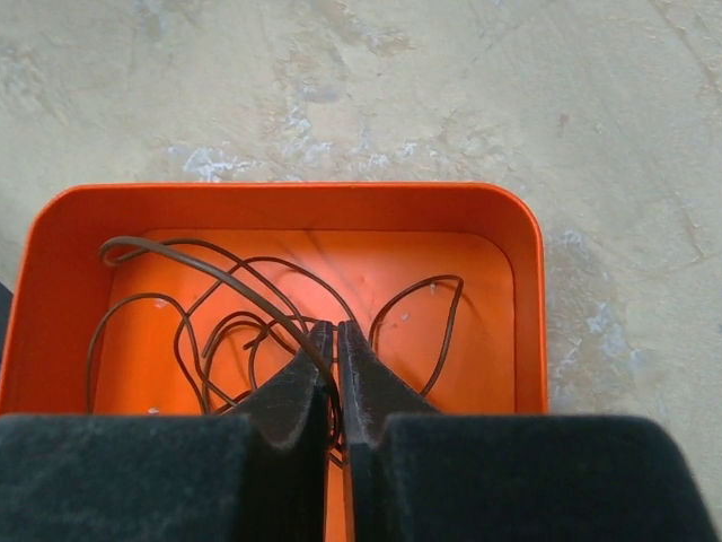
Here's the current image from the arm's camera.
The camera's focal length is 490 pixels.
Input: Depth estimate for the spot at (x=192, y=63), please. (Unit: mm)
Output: 256 mm
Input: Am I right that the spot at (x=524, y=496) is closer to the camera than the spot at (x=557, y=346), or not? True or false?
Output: true
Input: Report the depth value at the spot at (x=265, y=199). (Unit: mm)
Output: 185 mm
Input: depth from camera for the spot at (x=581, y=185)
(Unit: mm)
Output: 216 mm
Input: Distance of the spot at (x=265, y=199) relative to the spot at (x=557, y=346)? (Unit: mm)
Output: 131 mm
